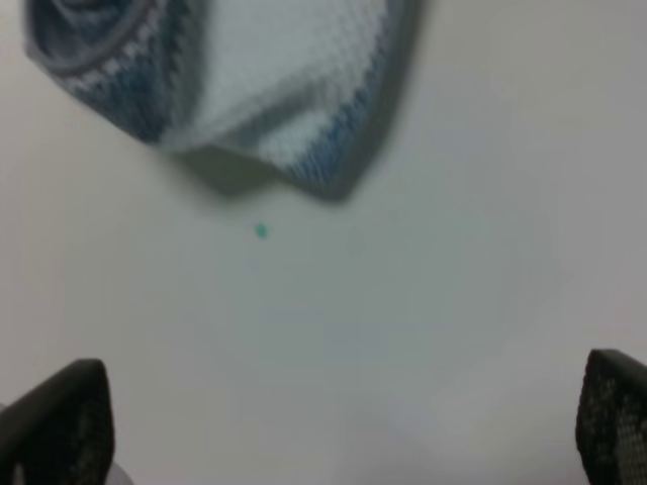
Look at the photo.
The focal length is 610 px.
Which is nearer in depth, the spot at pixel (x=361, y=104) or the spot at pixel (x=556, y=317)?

The spot at pixel (x=361, y=104).

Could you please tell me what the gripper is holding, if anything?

Nothing

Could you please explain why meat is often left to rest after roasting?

Resting lets the juices settle back through the meat, so less is lost when it is carved.

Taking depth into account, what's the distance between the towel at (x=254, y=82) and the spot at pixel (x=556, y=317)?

Approximately 22.6cm.

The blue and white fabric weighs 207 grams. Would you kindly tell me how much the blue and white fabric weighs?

The blue and white fabric weighs 207 grams.

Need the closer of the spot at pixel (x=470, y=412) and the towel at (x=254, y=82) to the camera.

The towel at (x=254, y=82).

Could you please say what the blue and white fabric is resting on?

A pale, plain surface

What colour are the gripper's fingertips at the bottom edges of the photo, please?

Black

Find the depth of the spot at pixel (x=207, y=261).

Approximately 34.6cm.

